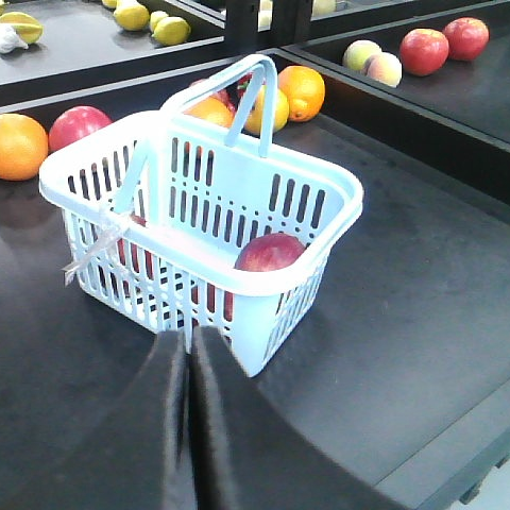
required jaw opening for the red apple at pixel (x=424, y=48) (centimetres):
9
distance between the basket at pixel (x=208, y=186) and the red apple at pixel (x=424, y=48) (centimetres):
74
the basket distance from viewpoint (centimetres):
60
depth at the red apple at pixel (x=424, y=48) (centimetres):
108
